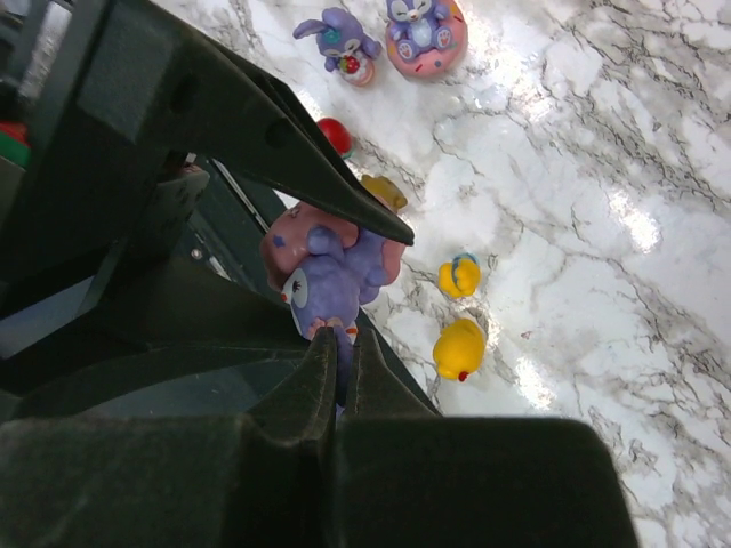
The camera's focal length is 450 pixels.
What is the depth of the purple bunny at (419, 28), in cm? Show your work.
Actual size ≈ 4.2 cm
Endpoints: (389, 31), (445, 26)
Apparent size = √((445 − 389)² + (31 − 26)²) = 56 px
Depth = focal length × actual size / apparent size = 450 × 4.2 / 56 = 33.8 cm
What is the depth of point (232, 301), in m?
0.174
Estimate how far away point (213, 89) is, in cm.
9.1
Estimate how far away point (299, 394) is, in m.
0.089
